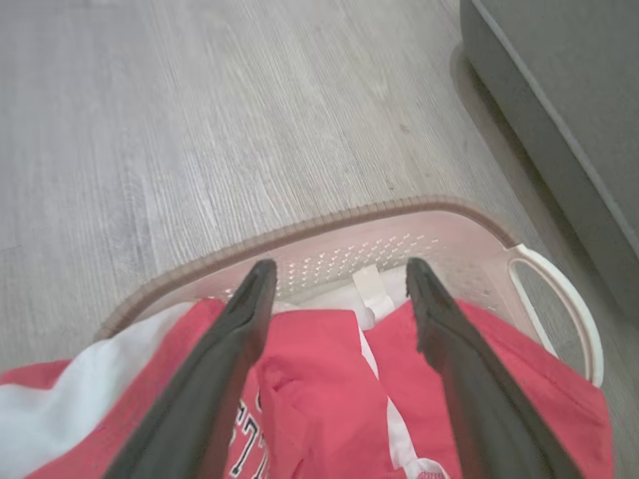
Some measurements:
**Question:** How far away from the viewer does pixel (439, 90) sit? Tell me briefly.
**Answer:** Approximately 18.1 in.

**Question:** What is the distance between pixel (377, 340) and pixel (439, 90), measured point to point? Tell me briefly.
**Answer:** I'd say 15.1 in.

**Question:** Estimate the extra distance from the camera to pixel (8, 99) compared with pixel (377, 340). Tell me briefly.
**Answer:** Depth difference is 4.0 in.

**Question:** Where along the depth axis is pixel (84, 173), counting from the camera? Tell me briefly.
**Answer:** About 14.2 in.

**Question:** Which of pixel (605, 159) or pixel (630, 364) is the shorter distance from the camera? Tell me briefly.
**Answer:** The closer one is pixel (605, 159).

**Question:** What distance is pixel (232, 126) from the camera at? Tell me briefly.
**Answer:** Roughly 15.7 in.

